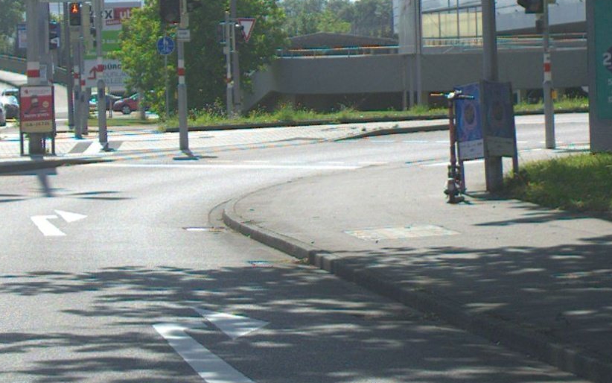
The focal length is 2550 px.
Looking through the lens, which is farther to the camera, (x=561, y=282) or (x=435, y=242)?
(x=435, y=242)

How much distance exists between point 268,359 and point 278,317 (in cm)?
276

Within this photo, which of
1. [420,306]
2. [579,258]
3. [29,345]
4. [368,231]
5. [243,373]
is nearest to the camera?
[243,373]

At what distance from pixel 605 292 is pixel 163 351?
3.94 metres

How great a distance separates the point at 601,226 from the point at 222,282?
5.10 meters

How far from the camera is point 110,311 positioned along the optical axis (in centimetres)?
1740

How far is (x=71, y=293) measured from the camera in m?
19.0

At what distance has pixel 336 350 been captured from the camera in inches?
584

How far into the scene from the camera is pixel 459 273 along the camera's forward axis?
19512mm

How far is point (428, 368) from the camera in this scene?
45.6 ft

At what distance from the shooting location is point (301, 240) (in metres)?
24.1

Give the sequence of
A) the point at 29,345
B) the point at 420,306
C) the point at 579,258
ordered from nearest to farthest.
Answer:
the point at 29,345 → the point at 420,306 → the point at 579,258

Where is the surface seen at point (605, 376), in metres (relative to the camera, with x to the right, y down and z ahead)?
(1.56, 0.96, 13.36)

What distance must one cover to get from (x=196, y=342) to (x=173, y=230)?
11.7 meters

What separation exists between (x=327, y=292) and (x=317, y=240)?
15.7 feet

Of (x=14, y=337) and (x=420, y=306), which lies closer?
(x=14, y=337)

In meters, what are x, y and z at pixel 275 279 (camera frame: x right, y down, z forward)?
(-0.24, 0.70, 20.29)

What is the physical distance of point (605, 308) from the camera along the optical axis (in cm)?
1610

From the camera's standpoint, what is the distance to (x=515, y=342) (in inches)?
605

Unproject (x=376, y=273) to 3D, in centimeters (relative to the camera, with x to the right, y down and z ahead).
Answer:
(56, 64, 2039)

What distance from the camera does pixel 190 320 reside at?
16.8 metres

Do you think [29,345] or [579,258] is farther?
[579,258]

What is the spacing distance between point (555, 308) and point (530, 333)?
1.46m
